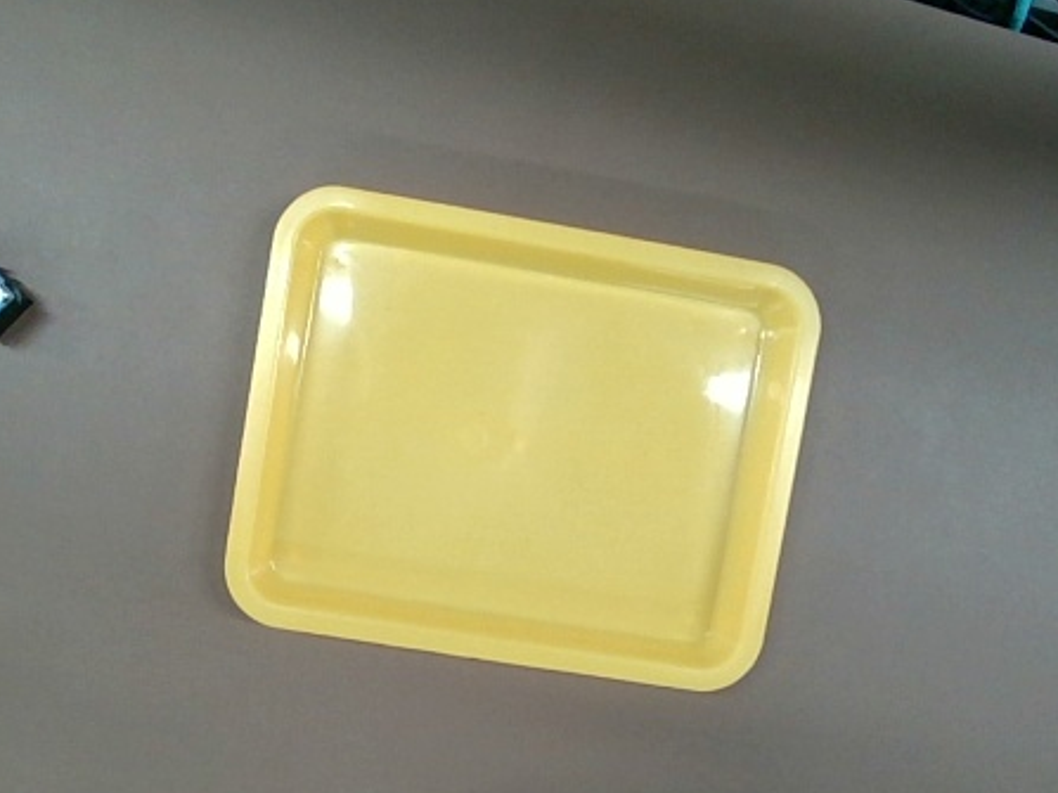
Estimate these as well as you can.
<question>Could you tell me whether the yellow tray would fit into a gap 20 centimeters wide? True or false?</question>
<answer>false</answer>
<question>Work out how far the yellow tray is from the camera's viewpoint. No need to be exact. Answer in a sentence.</question>
<answer>It's roughly 58 centimeters from the lens.</answer>
